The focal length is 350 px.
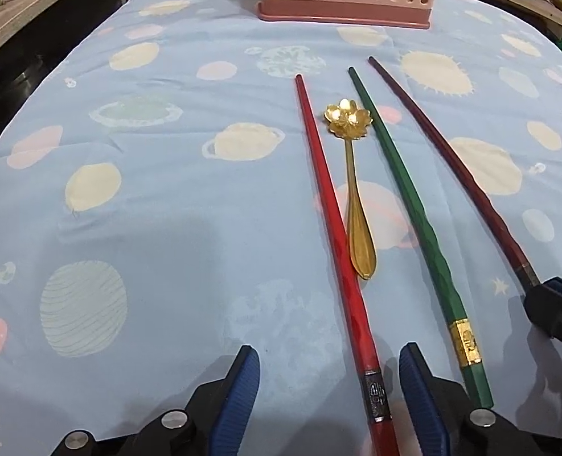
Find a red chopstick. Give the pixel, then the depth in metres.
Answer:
(336, 238), 0.154 metres

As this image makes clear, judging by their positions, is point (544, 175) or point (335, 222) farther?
point (544, 175)

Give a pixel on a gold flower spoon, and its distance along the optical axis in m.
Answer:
[356,187], 0.175 m

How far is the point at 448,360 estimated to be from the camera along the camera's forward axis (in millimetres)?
122

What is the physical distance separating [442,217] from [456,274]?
0.033m

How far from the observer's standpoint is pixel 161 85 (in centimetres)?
23.2

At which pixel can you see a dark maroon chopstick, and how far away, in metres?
[453, 160], 0.188 metres

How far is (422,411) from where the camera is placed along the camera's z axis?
0.270 feet

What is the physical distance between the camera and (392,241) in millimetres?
156

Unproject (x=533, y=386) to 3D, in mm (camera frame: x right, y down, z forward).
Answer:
(110, 69, 112)

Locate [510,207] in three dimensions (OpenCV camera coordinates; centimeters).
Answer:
(13.1, -1.5, 17.1)

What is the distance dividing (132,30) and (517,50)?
0.446 meters

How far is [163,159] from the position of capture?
0.186 metres

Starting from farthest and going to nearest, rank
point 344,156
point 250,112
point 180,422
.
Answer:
1. point 250,112
2. point 344,156
3. point 180,422

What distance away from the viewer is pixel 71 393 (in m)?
0.114

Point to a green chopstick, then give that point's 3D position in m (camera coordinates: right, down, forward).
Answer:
(413, 210), at (0.065, -0.010, 0.165)

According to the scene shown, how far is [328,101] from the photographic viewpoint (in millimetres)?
219

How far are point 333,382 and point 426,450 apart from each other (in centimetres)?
5.0

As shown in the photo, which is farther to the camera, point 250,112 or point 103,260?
point 250,112

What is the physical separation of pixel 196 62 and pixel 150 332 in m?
0.210

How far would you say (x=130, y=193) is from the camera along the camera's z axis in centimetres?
17.2
